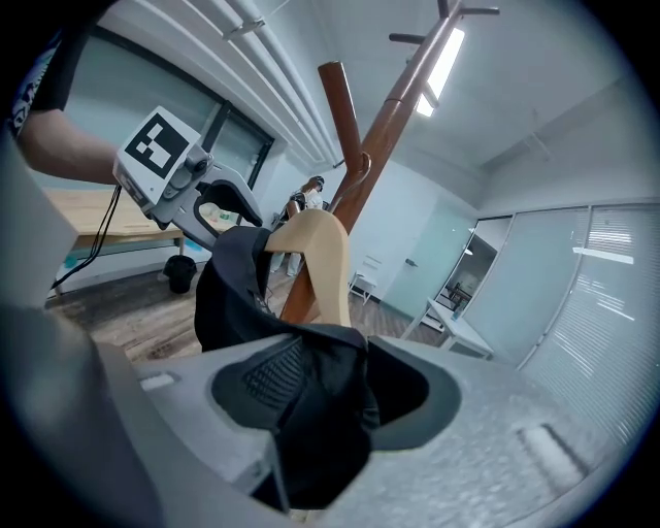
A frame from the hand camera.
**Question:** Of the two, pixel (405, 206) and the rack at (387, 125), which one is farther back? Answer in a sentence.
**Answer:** Pixel (405, 206) is more distant.

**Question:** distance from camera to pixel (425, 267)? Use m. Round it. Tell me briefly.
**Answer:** Roughly 2.6 metres from the viewpoint.

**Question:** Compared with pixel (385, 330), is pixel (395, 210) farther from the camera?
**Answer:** Yep.

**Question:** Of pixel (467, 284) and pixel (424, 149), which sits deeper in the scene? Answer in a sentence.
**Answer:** The farther one is pixel (467, 284).

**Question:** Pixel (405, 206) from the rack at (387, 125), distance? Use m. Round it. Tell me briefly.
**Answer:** Straight line: 2.9 metres.

